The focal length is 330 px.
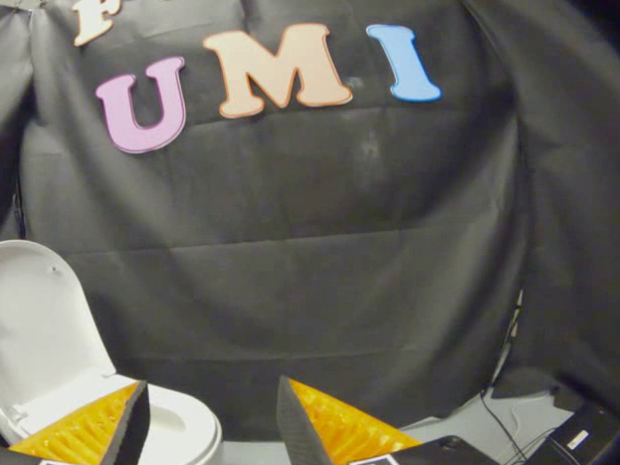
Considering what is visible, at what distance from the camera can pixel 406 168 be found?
31.93 inches

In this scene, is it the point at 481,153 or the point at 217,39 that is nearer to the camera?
the point at 217,39

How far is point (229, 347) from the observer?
0.820m

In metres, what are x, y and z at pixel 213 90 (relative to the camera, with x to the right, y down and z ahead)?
(-0.220, -0.428, 0.744)

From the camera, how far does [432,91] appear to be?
2.561 ft

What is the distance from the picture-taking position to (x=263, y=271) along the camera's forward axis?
816mm

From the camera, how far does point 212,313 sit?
81.2cm

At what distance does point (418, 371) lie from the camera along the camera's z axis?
2.761ft

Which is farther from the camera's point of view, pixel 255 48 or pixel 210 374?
pixel 210 374

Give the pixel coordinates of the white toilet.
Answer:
(175, 455)

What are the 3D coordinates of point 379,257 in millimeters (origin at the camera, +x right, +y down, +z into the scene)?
(185, 70, 840)

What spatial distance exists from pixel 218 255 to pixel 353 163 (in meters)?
0.435

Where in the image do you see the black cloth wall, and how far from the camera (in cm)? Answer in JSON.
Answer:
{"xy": [270, 287], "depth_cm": 81.9}

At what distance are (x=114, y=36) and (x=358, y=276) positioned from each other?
3.596 feet

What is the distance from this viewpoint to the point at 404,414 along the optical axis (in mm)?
834

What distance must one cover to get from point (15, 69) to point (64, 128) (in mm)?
383

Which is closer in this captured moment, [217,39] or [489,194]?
[217,39]

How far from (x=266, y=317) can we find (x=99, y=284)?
0.496 m

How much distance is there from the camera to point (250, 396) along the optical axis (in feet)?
2.726
